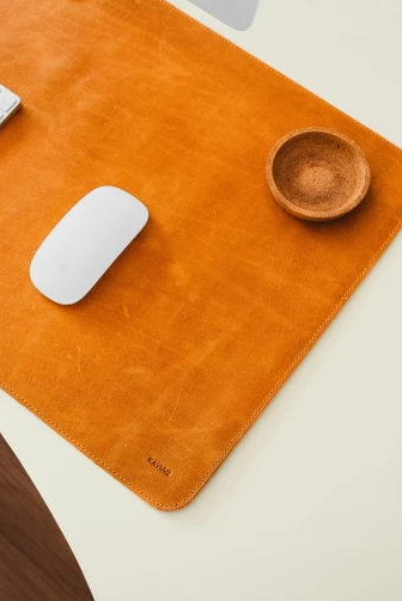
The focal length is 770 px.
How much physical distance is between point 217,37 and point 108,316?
35cm

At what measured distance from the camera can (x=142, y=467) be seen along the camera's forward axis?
729 millimetres

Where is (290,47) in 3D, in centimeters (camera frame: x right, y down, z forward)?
(10, -29, 87)

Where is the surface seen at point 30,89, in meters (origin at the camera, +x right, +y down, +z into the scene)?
(-0.19, -0.24, 0.84)

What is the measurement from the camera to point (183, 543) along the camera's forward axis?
2.37 feet

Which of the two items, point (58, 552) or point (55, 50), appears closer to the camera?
point (55, 50)

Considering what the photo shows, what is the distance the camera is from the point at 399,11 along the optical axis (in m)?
0.88

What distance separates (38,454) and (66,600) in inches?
35.6

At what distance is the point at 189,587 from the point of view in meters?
0.71

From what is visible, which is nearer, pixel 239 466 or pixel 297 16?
pixel 239 466

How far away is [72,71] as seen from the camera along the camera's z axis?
85 centimetres

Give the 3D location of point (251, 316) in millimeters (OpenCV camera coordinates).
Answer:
(51, 15, 773)

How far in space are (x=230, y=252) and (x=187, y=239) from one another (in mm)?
46

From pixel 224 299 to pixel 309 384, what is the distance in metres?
0.12

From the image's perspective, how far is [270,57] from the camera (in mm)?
864

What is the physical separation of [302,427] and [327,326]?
0.34 feet

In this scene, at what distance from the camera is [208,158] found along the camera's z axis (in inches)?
32.4

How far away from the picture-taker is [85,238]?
0.75 metres

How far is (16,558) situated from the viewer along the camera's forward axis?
1526 millimetres

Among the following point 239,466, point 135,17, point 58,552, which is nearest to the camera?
point 239,466

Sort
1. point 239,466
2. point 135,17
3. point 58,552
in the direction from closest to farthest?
point 239,466 < point 135,17 < point 58,552

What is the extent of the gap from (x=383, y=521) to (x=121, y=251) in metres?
0.36

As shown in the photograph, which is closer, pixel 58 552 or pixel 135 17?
pixel 135 17
